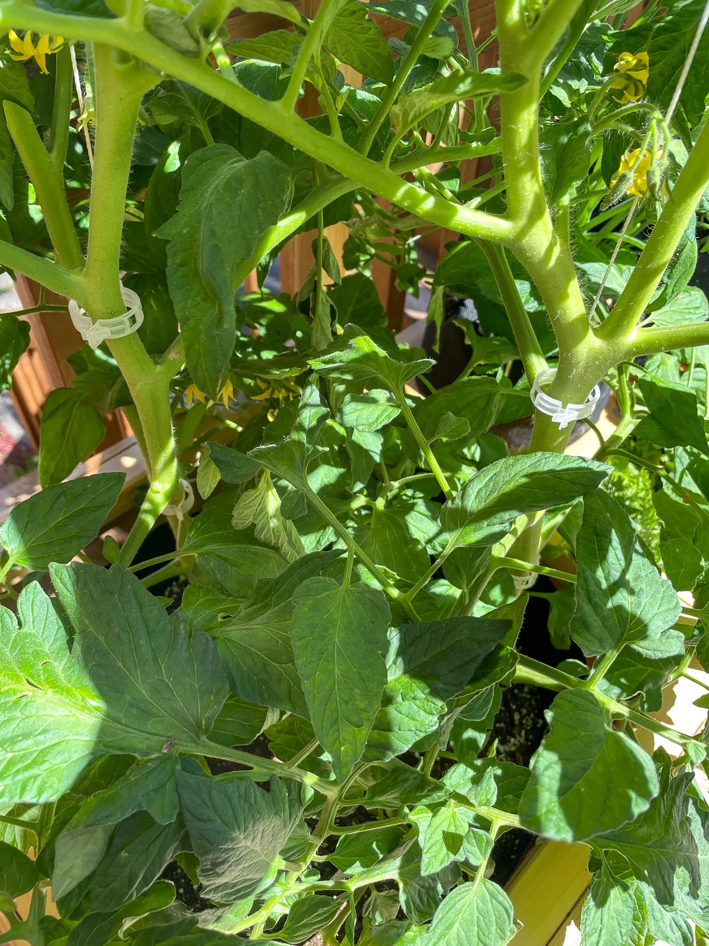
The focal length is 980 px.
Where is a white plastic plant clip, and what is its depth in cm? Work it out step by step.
Position in the image: (108, 324)
Edges: (75, 329), (142, 312)
Apparent size = √((142 − 75)² + (329 − 312)²) = 69 px
Physical size ≈ 2.7 cm
Depth = focal length × physical size ÷ apparent size = 980 × 2.7 ÷ 69 = 38.3 cm
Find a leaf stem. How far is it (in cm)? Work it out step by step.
Position in the image: (515, 310)
Edges: (485, 240), (538, 373)
Apparent size = √((538 − 485)² + (373 − 240)²) = 143 px
Physical size ≈ 6.6 cm
Depth = focal length × physical size ÷ apparent size = 980 × 6.6 ÷ 143 = 45.2 cm
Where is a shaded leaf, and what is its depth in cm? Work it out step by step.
Position in the image: (340, 663)
Edges: (331, 578), (346, 777)
Apparent size = √((346 − 331)² + (777 − 578)²) = 200 px
Physical size ≈ 6.8 cm
Depth = focal length × physical size ÷ apparent size = 980 × 6.8 ÷ 200 = 33.3 cm
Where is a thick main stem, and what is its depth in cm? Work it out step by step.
Position in the image: (106, 277)
Edges: (102, 47), (132, 557)
Apparent size = √((132 − 102)² + (557 − 47)²) = 511 px
Physical size ≈ 19.3 cm
Depth = focal length × physical size ÷ apparent size = 980 × 19.3 ÷ 511 = 37.0 cm
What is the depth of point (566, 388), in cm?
39.6
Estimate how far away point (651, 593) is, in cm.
37.7
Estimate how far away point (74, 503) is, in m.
0.406
